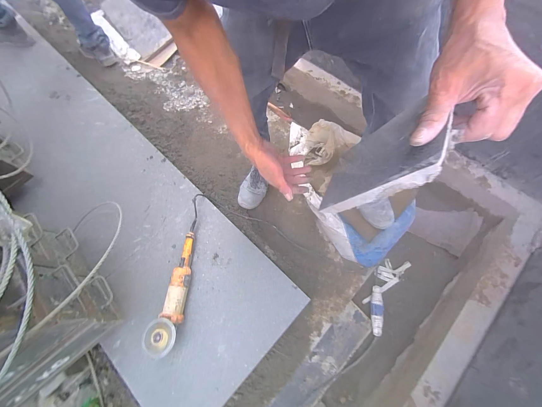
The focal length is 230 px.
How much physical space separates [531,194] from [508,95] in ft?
4.029

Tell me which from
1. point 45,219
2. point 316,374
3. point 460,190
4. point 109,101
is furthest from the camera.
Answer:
point 109,101

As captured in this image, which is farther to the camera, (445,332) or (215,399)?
(445,332)

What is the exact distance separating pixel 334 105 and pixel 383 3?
3.304ft

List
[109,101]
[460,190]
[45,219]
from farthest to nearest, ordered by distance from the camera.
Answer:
[109,101], [460,190], [45,219]

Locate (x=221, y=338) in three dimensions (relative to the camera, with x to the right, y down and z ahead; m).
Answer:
(-0.168, 0.461, 0.803)

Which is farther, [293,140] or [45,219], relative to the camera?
[293,140]

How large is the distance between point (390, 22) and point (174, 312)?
3.060 feet

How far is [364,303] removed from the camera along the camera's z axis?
1.090 metres

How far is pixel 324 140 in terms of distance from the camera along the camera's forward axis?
1.112 m

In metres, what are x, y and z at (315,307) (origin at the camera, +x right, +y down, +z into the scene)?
(0.175, 0.408, 0.924)

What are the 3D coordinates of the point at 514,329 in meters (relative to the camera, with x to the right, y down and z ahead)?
(0.788, 0.407, 0.760)

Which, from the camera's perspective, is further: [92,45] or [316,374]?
[92,45]

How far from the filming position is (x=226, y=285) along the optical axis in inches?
34.39

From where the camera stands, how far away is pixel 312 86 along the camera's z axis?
1.427 metres

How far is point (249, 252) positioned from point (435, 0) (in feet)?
2.720

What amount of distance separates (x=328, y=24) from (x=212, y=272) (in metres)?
0.821

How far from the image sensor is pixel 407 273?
1.140 metres

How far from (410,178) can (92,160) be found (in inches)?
53.70

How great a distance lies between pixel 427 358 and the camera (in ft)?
2.866

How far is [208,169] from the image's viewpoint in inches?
45.42

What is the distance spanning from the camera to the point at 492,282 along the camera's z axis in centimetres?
92.0

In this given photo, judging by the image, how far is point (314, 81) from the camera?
140.3cm
